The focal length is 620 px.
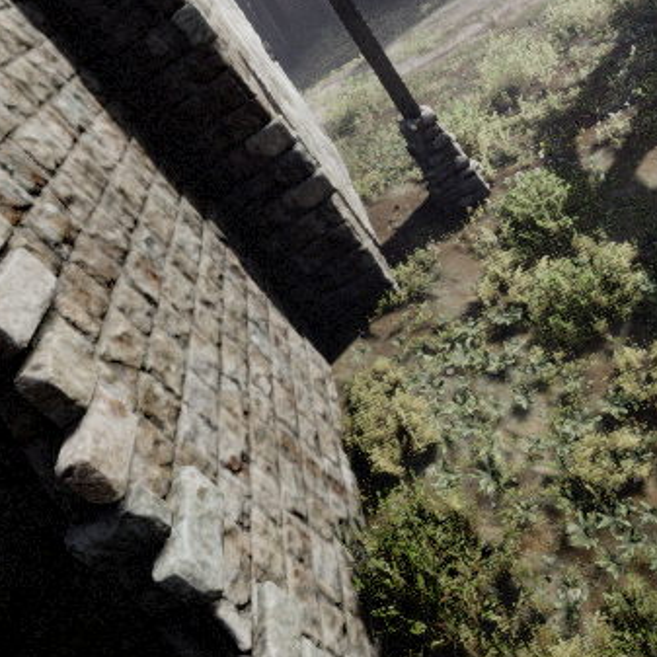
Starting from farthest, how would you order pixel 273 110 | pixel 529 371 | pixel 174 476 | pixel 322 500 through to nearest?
pixel 273 110, pixel 529 371, pixel 322 500, pixel 174 476

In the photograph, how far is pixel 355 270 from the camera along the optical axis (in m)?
8.66

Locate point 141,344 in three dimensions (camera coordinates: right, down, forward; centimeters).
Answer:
(-135, 8, 455)

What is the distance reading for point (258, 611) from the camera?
166 inches

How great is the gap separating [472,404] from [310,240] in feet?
9.68

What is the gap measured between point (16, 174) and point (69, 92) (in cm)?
190

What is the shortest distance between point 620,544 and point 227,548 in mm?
3419

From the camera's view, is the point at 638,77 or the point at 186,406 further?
the point at 638,77

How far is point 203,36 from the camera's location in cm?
660

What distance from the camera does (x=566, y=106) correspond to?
34.9 ft

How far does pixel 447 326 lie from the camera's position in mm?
7950

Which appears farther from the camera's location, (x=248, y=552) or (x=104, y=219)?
(x=104, y=219)

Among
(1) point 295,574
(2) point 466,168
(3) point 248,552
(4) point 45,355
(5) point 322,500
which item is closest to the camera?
(4) point 45,355

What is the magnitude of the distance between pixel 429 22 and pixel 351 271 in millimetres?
11539

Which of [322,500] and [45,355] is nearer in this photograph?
[45,355]

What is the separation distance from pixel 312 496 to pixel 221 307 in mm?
1966

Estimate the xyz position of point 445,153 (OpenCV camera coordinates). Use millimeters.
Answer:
(1820, -2766, 9420)

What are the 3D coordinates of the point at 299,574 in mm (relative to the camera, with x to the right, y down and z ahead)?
(-220, 1751, 4946)

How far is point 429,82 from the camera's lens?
544 inches

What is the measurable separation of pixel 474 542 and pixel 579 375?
2.14 m

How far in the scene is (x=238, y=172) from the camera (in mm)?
7630

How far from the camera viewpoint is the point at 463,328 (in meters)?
7.95

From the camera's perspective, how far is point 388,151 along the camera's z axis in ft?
39.6
